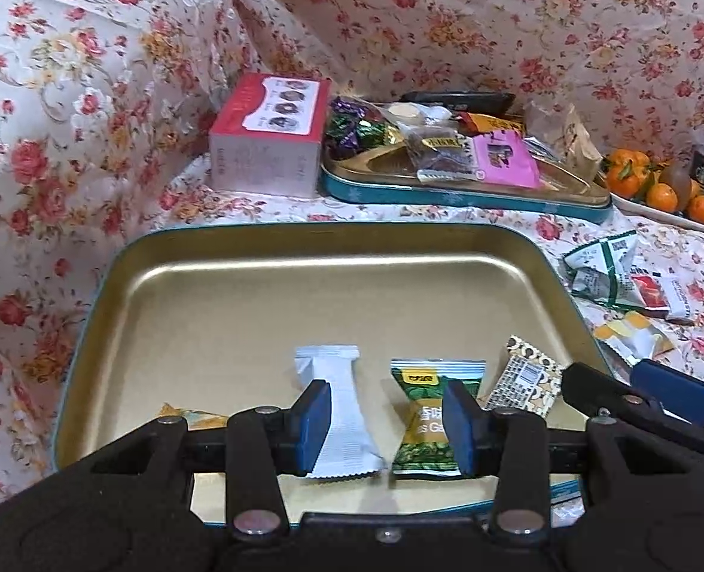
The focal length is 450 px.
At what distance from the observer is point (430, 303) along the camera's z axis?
309 mm

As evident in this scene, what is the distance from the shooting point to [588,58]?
0.426 m

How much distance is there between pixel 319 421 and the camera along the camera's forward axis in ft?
0.387

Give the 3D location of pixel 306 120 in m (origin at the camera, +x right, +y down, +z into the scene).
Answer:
(-0.043, -0.148, 0.381)

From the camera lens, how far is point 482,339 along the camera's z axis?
0.289 metres

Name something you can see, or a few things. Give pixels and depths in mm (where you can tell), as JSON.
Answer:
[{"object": "orange packet", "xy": [188, 416]}, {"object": "white packet", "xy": [335, 405]}, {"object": "gold tin tray", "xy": [265, 279], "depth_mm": 314}, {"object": "green packet", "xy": [427, 416], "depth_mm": 217}, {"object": "patterned yellow packet", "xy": [526, 380], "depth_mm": 242}]

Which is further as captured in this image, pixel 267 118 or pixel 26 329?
pixel 267 118

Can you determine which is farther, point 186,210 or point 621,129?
point 621,129

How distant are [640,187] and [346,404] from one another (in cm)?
43.5

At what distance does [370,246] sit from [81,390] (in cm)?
22.1

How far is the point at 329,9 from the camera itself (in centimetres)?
43.5

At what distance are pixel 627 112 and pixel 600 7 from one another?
0.518 feet

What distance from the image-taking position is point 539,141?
42.0 cm

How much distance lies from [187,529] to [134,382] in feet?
0.707

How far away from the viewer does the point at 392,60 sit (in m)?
0.490

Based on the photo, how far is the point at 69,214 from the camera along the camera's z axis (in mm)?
248

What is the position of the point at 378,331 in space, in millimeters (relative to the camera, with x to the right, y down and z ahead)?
(17, 29, 288)

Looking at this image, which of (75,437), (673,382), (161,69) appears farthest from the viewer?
(161,69)
